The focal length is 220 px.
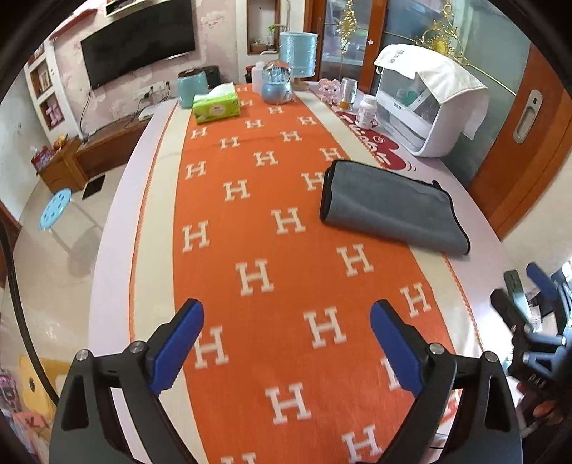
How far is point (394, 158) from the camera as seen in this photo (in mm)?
479

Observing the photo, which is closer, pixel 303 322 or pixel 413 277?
pixel 303 322

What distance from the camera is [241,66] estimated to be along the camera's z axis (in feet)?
4.879

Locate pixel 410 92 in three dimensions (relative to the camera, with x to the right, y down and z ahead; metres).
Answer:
(0.334, -0.395, 0.410)

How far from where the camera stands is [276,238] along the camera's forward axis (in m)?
0.333

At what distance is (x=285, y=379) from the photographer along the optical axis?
8.81 inches

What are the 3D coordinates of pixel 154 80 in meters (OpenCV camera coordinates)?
(-1.232, -1.523, 1.373)

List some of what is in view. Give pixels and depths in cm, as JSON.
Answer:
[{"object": "white covered appliance", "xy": [429, 104], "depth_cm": 36.6}, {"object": "pill bottle", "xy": [366, 112], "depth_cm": 50.8}, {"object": "blue lamp", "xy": [299, 54], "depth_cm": 56.7}, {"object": "green tissue box", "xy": [216, 107], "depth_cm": 51.4}, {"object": "orange runner", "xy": [265, 228], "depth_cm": 34.2}, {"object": "towel", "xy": [391, 209], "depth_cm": 35.9}]

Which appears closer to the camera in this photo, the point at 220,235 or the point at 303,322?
the point at 303,322

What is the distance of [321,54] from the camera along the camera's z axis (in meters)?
1.089

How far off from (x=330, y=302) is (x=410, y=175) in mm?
374

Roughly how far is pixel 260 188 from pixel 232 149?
15.0 centimetres

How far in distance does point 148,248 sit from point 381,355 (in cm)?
38.4

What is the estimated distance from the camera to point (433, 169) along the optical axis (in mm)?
475

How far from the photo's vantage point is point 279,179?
15.93 inches

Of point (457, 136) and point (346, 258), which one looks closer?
point (346, 258)

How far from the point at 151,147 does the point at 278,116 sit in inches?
14.58

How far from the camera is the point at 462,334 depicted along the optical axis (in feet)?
0.799
